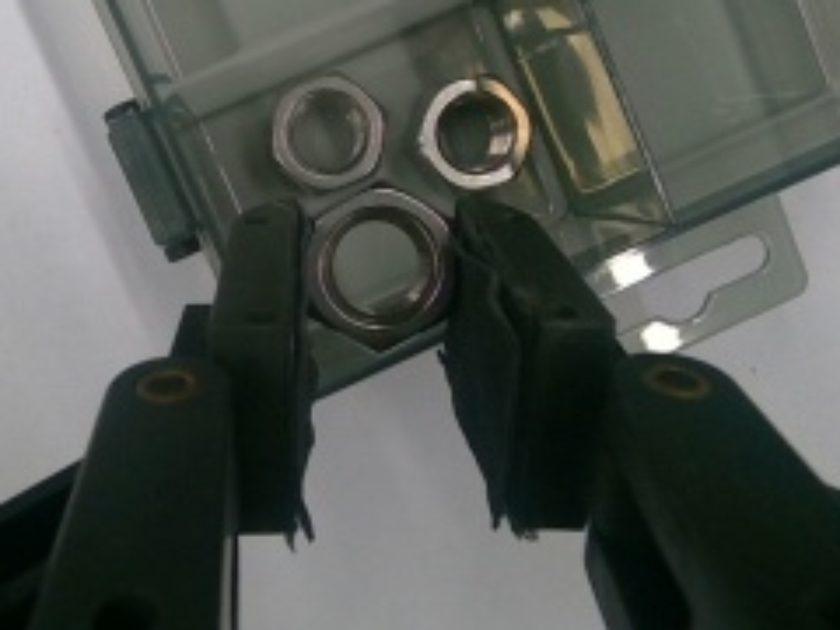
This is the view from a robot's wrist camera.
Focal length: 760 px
How wide do my fingers need to spread to hold the hex nut at [334, 99], in cm? A rough figure will do. Number only.
2
